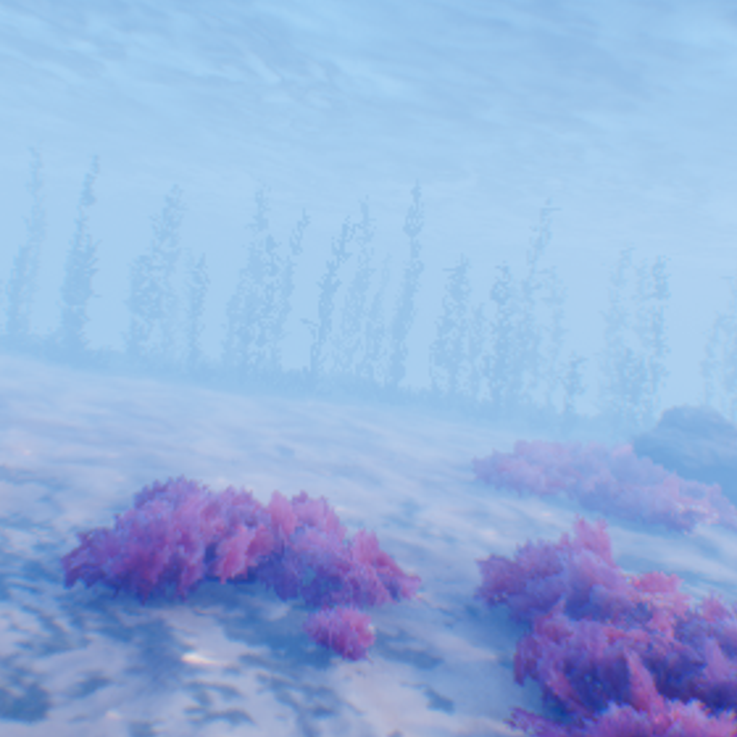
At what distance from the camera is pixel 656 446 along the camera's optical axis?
17.6 metres

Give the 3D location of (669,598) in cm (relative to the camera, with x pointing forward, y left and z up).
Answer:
(692, -233, -174)

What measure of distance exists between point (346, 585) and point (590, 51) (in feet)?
81.9

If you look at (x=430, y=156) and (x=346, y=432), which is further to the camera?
(x=430, y=156)

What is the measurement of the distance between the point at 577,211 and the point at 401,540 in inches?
1958

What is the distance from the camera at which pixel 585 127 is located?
36.0 meters

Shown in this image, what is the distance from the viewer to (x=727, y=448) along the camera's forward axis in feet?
58.6

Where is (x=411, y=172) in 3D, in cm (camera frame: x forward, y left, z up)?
(5010, -258, 1211)

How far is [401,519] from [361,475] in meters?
3.08

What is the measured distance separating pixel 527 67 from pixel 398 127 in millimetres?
11524

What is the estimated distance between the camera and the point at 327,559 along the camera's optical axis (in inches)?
275

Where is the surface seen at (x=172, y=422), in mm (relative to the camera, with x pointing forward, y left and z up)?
(16572, 3855, -956)

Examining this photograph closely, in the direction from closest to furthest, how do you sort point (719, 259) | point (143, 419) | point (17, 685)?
1. point (17, 685)
2. point (143, 419)
3. point (719, 259)

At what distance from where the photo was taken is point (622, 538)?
11566mm

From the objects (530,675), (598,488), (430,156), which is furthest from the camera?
(430,156)

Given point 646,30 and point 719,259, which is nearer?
point 646,30

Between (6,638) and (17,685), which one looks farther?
(6,638)

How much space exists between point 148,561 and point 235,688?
57.0 inches

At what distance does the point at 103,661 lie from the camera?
511 cm

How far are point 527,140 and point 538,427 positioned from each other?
15.9m

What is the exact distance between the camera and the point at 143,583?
617cm

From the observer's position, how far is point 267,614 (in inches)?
251

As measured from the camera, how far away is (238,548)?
6593 millimetres
